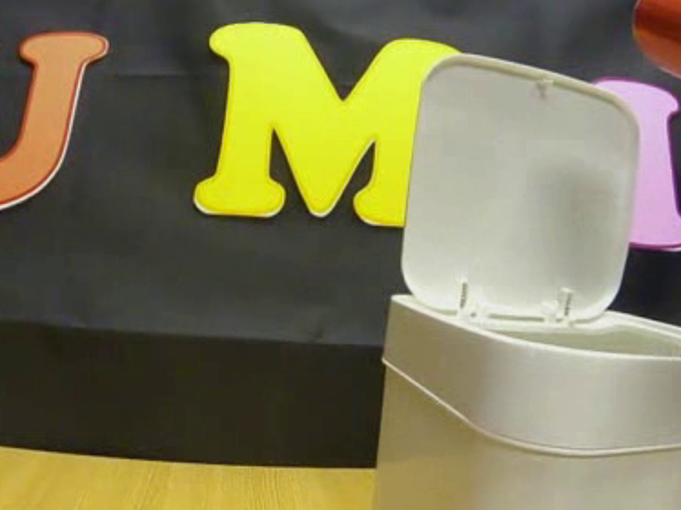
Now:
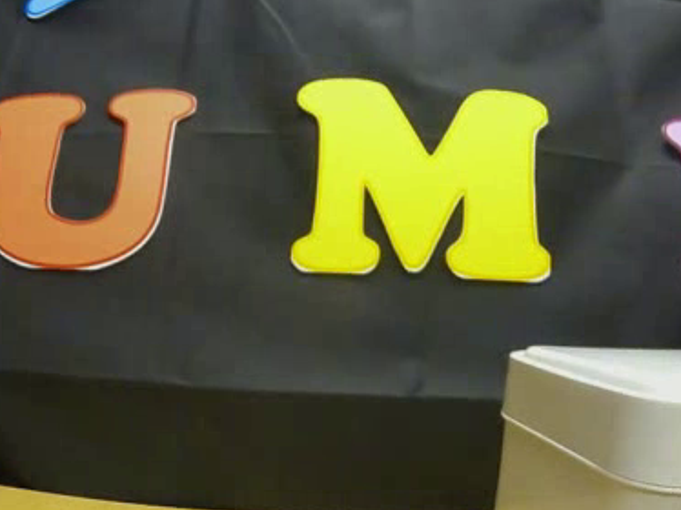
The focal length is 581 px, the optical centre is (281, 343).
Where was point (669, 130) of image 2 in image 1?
[596, 89]
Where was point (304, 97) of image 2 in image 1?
[217, 41]
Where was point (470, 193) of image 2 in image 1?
[382, 140]
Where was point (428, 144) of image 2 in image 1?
[341, 90]
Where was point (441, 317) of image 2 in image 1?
[347, 264]
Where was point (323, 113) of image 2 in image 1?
[235, 57]
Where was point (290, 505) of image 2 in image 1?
[188, 452]
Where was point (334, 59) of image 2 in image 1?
[250, 4]
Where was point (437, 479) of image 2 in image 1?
[338, 429]
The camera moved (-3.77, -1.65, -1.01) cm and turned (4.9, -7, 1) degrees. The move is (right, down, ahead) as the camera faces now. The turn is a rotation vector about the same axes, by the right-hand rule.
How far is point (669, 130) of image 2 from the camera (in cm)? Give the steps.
Match in image 1: (596, 89)
Lens distortion: too large to triangulate
Depth by eye: about 68.0 cm
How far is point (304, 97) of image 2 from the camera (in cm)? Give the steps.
Match in image 1: (217, 41)
Lens distortion: too large to triangulate
Depth by eye: about 70.5 cm
